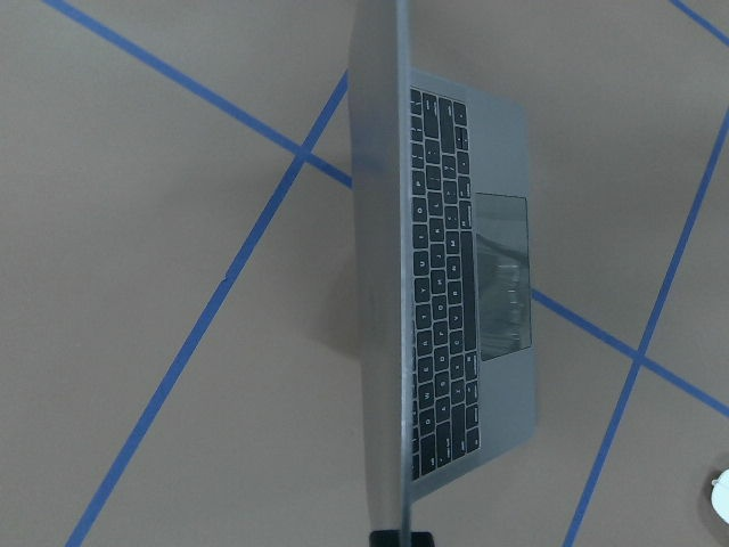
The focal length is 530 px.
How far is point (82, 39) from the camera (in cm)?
44.4
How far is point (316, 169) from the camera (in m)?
0.483
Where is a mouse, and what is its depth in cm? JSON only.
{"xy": [720, 495], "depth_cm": 53.4}
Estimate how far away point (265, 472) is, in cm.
44.4
